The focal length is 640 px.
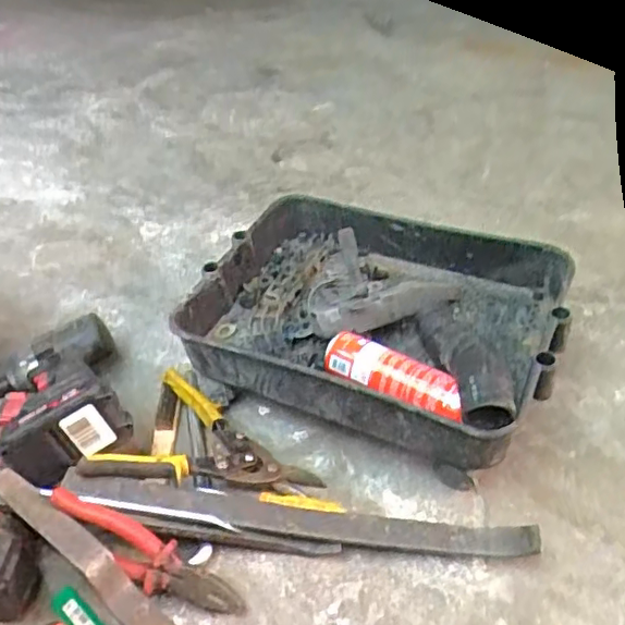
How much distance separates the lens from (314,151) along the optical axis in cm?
127.9

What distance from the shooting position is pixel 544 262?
76.8 cm

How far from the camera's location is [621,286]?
2.952 ft

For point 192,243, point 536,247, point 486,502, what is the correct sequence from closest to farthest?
point 486,502 → point 536,247 → point 192,243

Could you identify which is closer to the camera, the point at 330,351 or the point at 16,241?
the point at 330,351

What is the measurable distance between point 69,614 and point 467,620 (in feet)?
1.196

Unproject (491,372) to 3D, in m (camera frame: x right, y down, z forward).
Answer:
(0.165, 0.056, 0.587)

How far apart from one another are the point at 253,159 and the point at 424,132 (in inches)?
13.81

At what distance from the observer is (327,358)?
698 millimetres

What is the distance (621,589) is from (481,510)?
0.449 feet

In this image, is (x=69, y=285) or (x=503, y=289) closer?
(x=503, y=289)

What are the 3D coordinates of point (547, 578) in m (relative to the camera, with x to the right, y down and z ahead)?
(0.216, 0.245, 0.588)

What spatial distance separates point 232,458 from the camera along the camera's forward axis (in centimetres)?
67.2

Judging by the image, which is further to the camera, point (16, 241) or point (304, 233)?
point (16, 241)

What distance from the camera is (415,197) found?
1093mm

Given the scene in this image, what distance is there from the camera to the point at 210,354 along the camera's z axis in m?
0.704

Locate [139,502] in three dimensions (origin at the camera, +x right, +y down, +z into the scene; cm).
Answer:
(-16.7, 18.4, 61.6)

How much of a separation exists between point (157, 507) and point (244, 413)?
17.9 centimetres

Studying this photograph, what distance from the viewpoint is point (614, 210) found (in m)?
0.993

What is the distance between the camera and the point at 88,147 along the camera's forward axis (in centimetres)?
134.0

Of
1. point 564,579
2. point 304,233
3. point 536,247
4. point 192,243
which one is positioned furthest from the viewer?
point 192,243

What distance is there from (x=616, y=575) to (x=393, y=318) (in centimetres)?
34.2

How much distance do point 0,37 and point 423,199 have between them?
1.881 m
